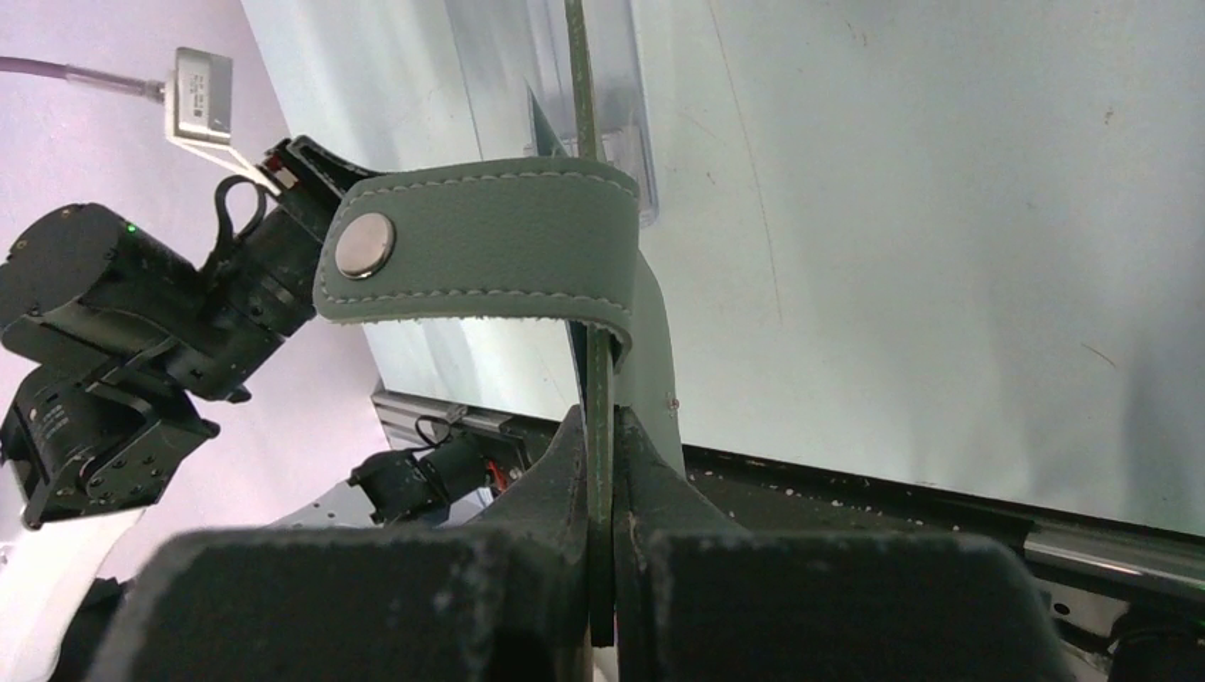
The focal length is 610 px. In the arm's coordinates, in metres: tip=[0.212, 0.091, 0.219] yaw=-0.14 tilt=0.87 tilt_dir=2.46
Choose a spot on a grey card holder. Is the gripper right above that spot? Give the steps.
Grey card holder: at (482, 249)
Spot straight below the gripper: (930, 235)
Offset right in the image ≈ 0.022 m (measured parallel to the ground, though from here the point appears left of the landing spot)
Offset up in the image ≈ 0.058 m (measured parallel to the ground, though from here the point appears below the landing spot)
Image right, in the arm's axes = (cos(yaw), sin(yaw)) = (cos(-0.14), sin(-0.14)) = (0.990, -0.140)
Image up, in the arm's axes = (-sin(yaw), cos(yaw)) = (0.140, 0.990)
Move = offset right · image right + offset up · image up = 0.022 · (0.990, -0.140) + 0.058 · (0.140, 0.990) = (0.030, 0.054) m
New position = tip + move = (0.212, 0.091) + (0.030, 0.054) = (0.242, 0.145) m
Distance to move = √(0.030² + 0.054²) = 0.062 m
Lined up (within 0.02 m)? 0.062 ≥ 0.02, so no
